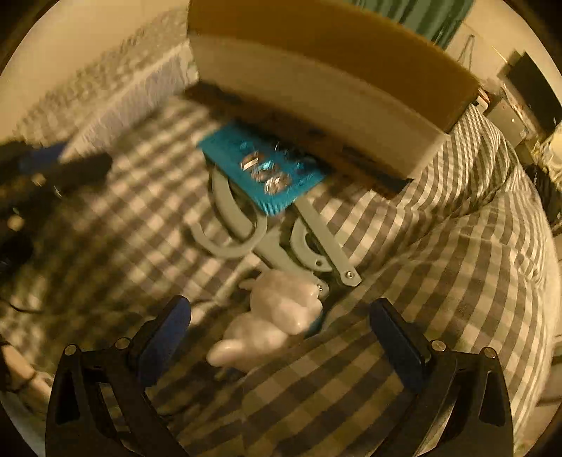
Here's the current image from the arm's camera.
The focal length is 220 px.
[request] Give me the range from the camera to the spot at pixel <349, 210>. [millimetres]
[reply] 164 mm
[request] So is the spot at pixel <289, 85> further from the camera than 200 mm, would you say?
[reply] no
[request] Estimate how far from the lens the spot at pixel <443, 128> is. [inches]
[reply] 3.3 in
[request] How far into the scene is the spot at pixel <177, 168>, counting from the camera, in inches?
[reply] 5.7 in
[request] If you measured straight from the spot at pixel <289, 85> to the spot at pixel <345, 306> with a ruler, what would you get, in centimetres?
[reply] 13.8 cm
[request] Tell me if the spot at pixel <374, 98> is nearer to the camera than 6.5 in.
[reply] yes
